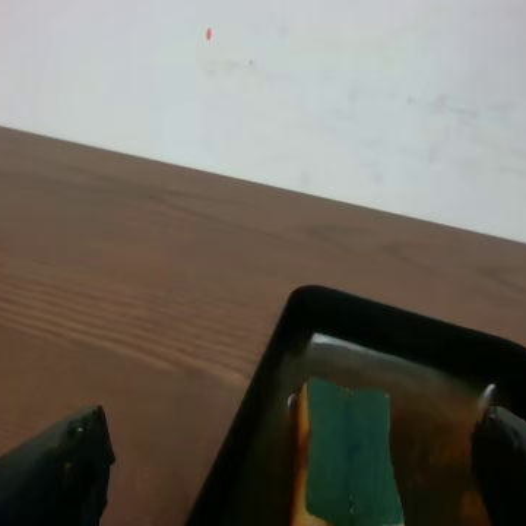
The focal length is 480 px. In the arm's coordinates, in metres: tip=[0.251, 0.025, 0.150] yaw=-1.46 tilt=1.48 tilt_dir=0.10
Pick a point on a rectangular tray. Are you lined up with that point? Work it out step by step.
Rectangular tray: at (349, 341)
Going straight down, the gripper lands: below the picture
Gap right in the picture ≈ 0.074 m
Gap up in the picture ≈ 0.223 m
Picture right, in the arm's axes = (cos(yaw), sin(yaw)) = (cos(-1.46), sin(-1.46)) = (0.111, -0.994)
Picture up, in the arm's axes = (-sin(yaw), cos(yaw)) = (0.994, 0.111)
Move = gap right * picture right + gap up * picture up = 0.074 * (0.111, -0.994) + 0.223 * (0.994, 0.111) = (0.230, -0.049) m
Goal = tip + move = (0.251, 0.025) + (0.230, -0.049) = (0.481, -0.024) m
Distance to move = sqrt(0.230^2 + (-0.049)^2) = 0.235 m
Lined up (within 0.02 m)? 0.235 >= 0.02, so no
